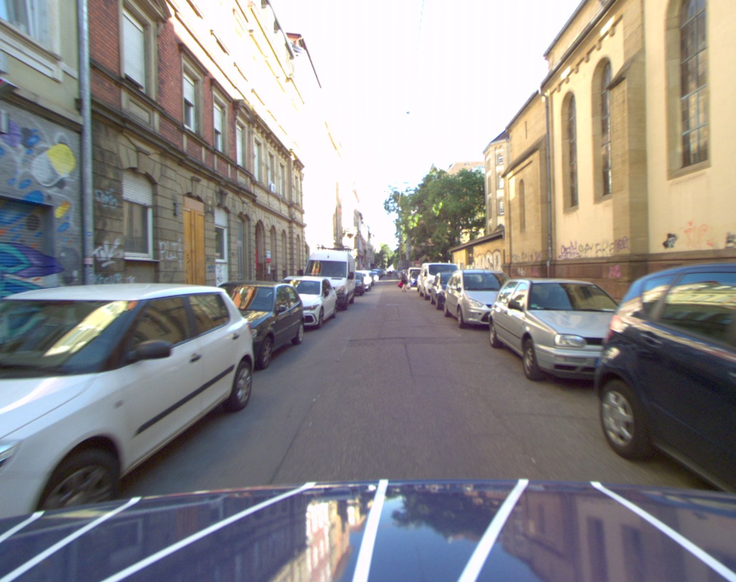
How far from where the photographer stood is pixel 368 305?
20.0 metres

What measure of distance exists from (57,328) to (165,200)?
8.29 m

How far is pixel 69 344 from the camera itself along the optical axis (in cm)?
386

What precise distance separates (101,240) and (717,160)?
12422 mm

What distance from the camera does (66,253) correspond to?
299 inches

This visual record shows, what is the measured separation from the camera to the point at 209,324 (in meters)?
4.47

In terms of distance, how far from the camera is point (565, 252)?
1545cm

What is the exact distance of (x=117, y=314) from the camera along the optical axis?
11.2ft

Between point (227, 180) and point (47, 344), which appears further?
point (227, 180)

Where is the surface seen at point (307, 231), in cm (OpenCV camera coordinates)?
(-412, -418, 2896)

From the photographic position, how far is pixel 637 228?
33.6 feet

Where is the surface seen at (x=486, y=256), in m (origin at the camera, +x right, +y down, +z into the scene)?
(8.25, -2.42, 28.18)

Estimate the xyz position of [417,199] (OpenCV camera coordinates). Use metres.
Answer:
(5.43, -9.91, 44.26)

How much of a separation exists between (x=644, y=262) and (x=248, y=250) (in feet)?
45.9

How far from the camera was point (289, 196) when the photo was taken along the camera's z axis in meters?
23.9

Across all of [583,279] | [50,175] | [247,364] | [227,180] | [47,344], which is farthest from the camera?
[227,180]

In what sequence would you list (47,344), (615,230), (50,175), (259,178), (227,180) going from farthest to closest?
(259,178) → (227,180) → (615,230) → (50,175) → (47,344)

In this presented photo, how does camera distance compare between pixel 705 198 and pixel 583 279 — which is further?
pixel 583 279

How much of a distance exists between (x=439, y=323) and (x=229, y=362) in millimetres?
9000

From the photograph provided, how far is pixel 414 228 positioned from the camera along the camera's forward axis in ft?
155

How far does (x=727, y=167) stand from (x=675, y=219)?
1695 millimetres

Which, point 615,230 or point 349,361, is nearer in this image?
point 349,361

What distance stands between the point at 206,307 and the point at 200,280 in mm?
8914
